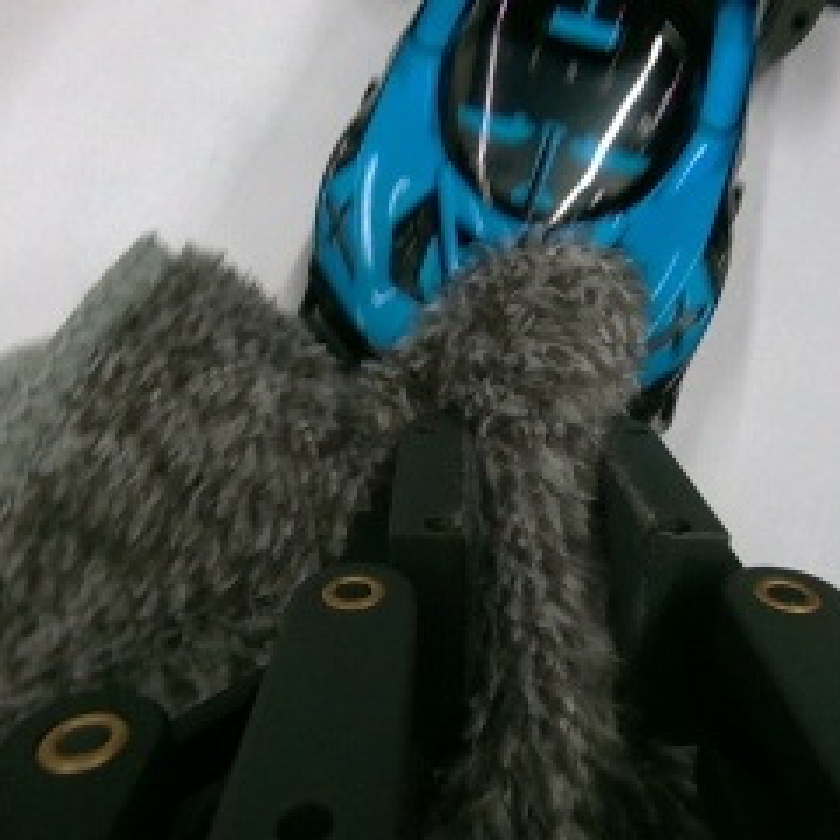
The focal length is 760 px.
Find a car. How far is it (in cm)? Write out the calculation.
Position in the image: (551, 117)
Edges: (340, 138), (728, 218)
Size in the image = √((728 - 340)² + (218 - 138)²) = 396 px
Actual size ≈ 6.6 cm
Distance = focal length · actual size / size in the image = 760 · 6.6 / 396 = 12.7 cm
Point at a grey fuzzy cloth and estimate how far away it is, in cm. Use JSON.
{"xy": [75, 547], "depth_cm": 8.6}
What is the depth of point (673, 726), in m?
0.07
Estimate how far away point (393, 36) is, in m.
0.17
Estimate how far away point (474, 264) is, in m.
0.10
